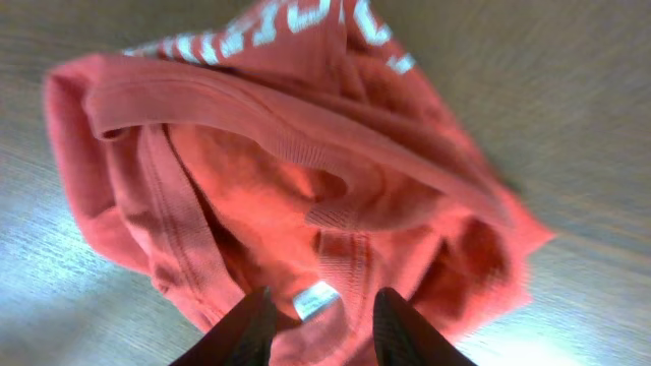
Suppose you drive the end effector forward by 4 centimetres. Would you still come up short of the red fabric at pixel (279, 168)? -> Yes
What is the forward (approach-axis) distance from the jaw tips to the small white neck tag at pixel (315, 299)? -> 0.056 metres
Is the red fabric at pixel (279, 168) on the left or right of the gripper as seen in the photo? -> Left
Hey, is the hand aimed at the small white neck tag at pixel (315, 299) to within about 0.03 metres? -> No
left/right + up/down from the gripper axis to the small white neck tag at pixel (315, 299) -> 0.004 metres left, then 0.053 metres down
